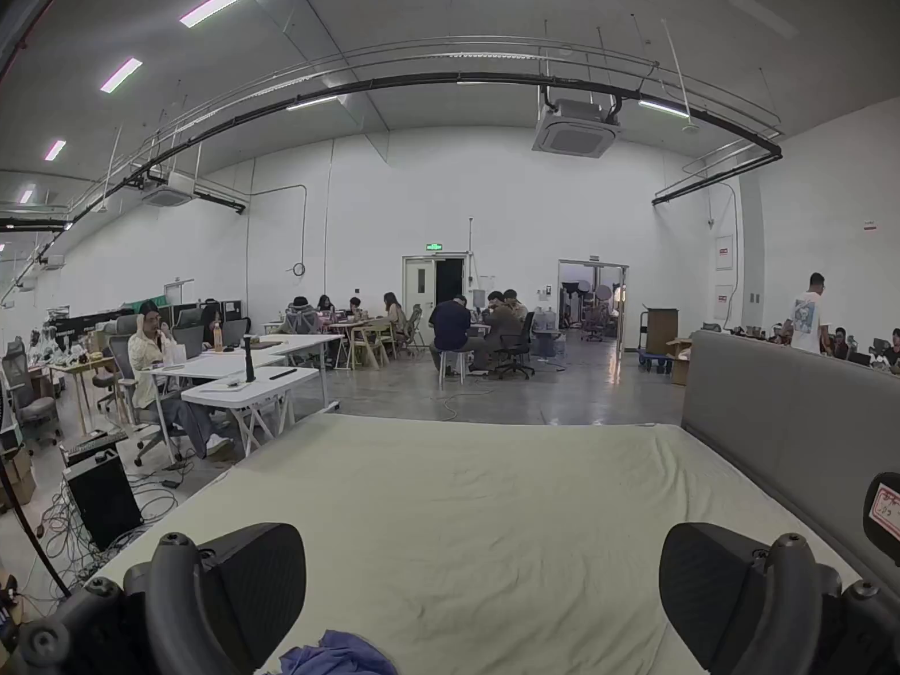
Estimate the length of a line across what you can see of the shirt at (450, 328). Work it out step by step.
Real size ≈ 62.9 cm
Opposite edges: (450, 300), (450, 350)
Size in pixels = 350 - 300 = 50 px
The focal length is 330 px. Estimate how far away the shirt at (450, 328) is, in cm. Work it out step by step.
Depth = focal length · real size / size in pixels = 330 · 62.9 / 50 = 415.1 cm
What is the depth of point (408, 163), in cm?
658.6
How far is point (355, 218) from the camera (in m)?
6.87
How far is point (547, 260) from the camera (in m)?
7.00
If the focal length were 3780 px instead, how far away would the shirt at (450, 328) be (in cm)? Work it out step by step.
Depth = focal length · real size / size in pixels = 3780 · 62.9 / 50 = 4755.2 cm
